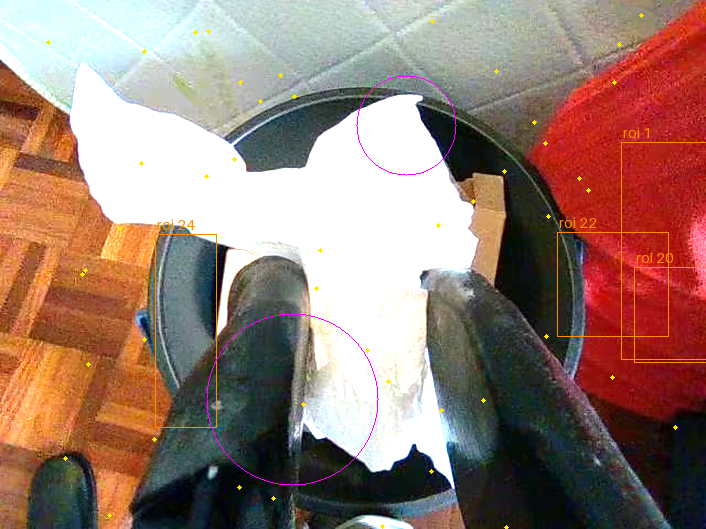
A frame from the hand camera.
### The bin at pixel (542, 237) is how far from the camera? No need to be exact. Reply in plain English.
The estimated depth of the bin at pixel (542, 237) from the camera is 316 millimeters.

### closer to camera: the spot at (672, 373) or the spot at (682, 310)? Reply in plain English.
Depth-wise, of the spot at (672, 373) and the spot at (682, 310), the nearer is the spot at (682, 310).

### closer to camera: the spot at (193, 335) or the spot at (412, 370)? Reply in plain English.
The spot at (193, 335) and the spot at (412, 370) differ in depth, and the closer of them is the spot at (412, 370).

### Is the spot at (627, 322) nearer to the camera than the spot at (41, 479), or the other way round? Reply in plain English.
Looking at the spot at (41, 479) and the spot at (627, 322), what sits nearer the lens is the spot at (627, 322).

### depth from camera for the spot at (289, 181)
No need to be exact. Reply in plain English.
In this image, the depth of the spot at (289, 181) is roughly 102 millimeters.

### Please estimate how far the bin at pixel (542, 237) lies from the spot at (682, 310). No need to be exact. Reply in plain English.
Straight-line distance, the bin at pixel (542, 237) to the spot at (682, 310): 111 millimeters.

